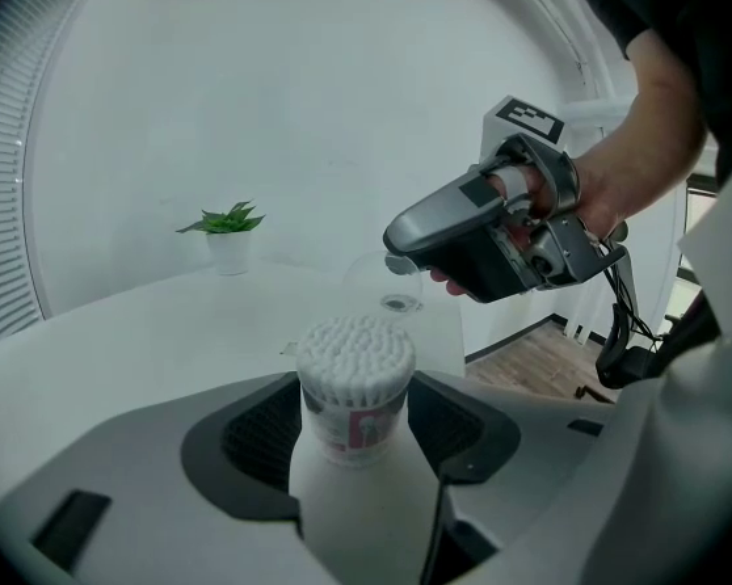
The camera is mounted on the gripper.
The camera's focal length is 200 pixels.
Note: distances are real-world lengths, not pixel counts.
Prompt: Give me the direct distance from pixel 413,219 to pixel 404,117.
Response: 76.6 centimeters

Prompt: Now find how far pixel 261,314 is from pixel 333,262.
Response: 44.0 centimeters

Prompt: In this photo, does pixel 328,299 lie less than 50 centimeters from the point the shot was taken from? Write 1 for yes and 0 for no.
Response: 1

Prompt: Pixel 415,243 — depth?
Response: 11.9 centimeters

